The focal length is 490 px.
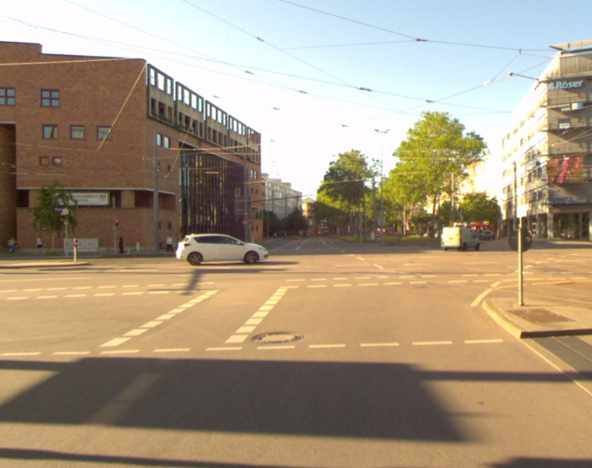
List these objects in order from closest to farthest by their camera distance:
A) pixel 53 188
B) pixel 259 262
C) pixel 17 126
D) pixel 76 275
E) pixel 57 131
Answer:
pixel 76 275, pixel 259 262, pixel 53 188, pixel 17 126, pixel 57 131

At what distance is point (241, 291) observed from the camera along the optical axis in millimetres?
13825

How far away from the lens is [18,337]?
9294 millimetres

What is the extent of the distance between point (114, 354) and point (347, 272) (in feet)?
38.6

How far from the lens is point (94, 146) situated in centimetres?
5452

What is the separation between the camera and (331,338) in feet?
25.0

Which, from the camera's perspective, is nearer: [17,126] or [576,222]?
[17,126]

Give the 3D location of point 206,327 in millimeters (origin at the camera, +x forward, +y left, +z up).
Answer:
(9188, 1514, -1682)

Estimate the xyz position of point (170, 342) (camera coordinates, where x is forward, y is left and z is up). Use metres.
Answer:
(8.12, 1.89, -1.71)

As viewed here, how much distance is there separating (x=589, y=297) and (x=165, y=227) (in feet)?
171

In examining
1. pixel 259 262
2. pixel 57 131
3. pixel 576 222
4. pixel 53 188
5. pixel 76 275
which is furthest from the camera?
pixel 576 222

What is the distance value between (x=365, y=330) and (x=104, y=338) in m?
4.37

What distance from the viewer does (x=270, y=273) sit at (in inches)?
758

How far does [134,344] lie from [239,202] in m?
54.5

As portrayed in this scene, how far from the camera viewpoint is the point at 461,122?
76.6 metres

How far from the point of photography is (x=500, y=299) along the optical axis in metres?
10.5

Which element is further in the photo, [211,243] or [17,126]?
[17,126]

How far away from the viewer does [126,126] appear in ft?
179

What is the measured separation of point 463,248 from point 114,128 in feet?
126

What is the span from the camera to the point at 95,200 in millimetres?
54648

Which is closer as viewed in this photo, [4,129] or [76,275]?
[76,275]

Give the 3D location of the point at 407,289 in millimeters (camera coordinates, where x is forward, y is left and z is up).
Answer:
(13054, -3142, -1503)

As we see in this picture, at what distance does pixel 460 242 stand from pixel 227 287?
2376cm
